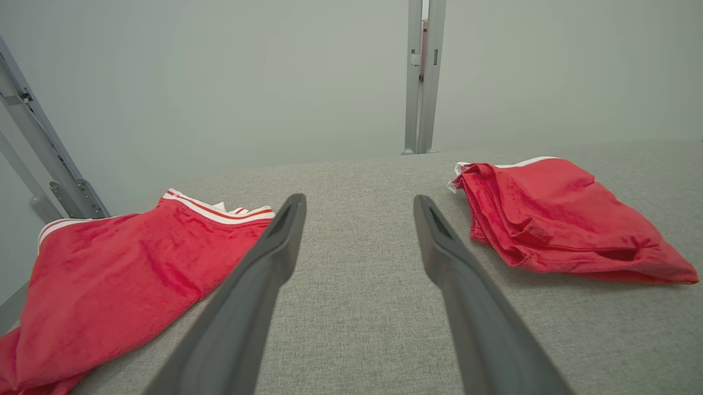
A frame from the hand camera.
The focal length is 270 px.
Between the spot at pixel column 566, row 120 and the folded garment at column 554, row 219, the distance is 68.7 cm.
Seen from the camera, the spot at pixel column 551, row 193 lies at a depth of 25.7 cm.
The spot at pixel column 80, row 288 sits 21.6 cm from the camera.
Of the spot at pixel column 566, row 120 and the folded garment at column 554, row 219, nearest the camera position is the folded garment at column 554, row 219.
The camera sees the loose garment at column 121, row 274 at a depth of 22.6 cm.
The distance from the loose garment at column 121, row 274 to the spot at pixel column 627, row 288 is 42.9 cm.
